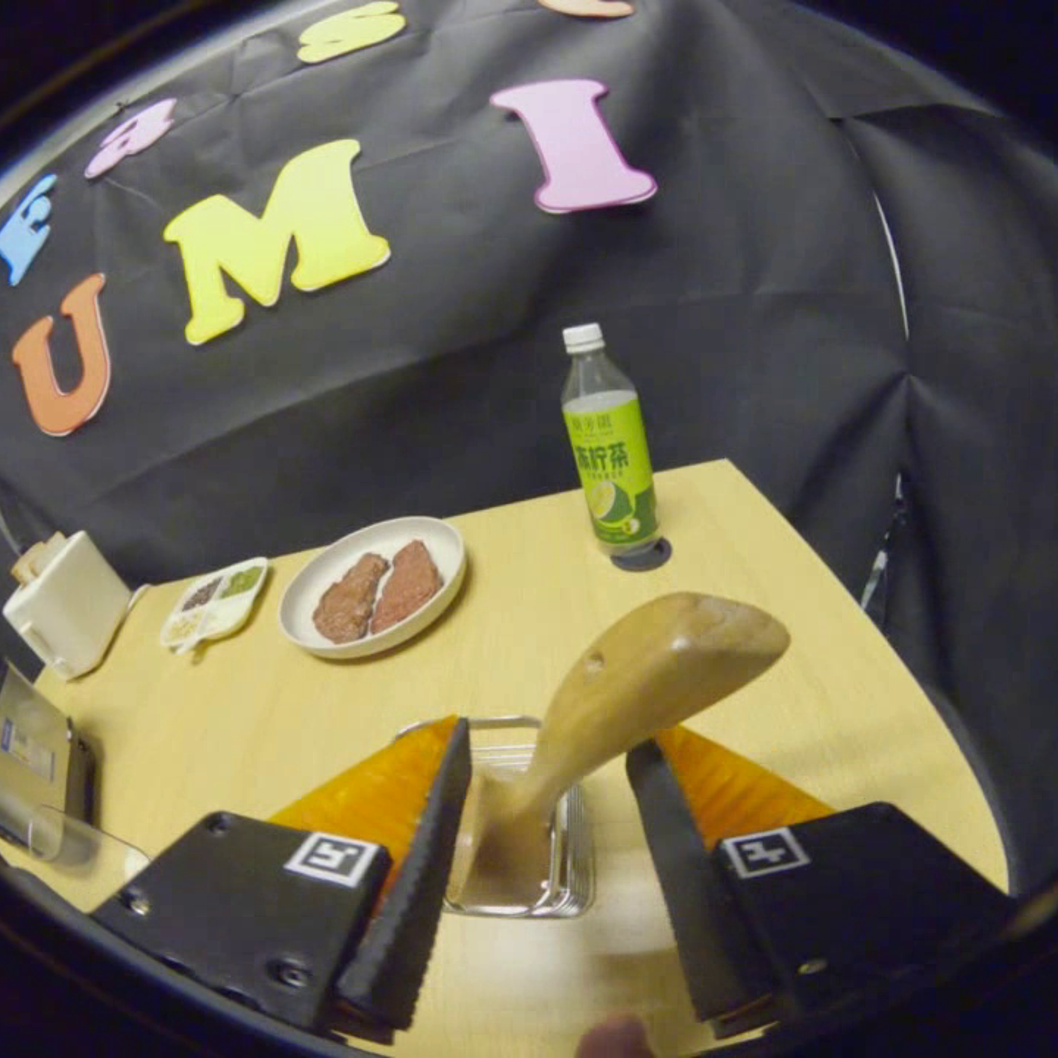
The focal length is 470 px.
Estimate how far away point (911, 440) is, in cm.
58.1
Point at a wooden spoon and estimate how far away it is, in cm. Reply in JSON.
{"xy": [689, 648], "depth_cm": 7.8}
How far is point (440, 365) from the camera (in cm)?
57.6
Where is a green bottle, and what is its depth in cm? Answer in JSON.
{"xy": [598, 391], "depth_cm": 32.5}
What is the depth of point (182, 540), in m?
0.679
